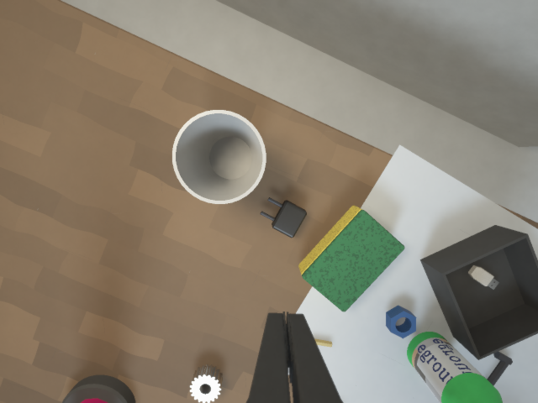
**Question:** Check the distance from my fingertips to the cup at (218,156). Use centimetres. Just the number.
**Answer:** 27.9

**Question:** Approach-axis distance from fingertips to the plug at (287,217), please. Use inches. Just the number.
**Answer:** 9.7

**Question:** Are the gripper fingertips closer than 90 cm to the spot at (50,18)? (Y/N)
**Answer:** Y

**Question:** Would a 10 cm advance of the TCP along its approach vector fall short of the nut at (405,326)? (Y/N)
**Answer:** Y

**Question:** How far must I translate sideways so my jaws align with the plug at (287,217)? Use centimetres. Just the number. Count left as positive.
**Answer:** -1.4

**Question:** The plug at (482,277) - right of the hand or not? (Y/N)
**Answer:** Y

